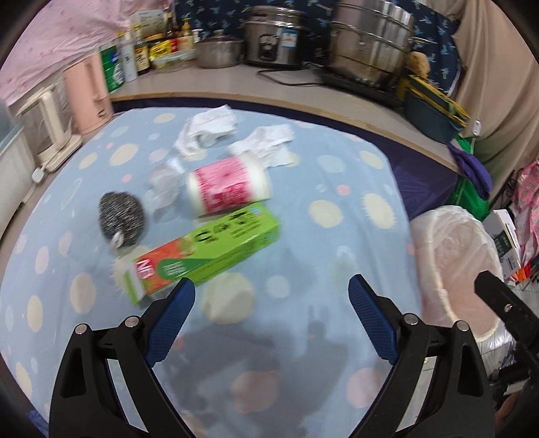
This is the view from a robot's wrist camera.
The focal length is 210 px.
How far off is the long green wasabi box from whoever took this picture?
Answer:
roughly 19.0 cm
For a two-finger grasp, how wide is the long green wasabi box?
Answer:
roughly 4.7 cm
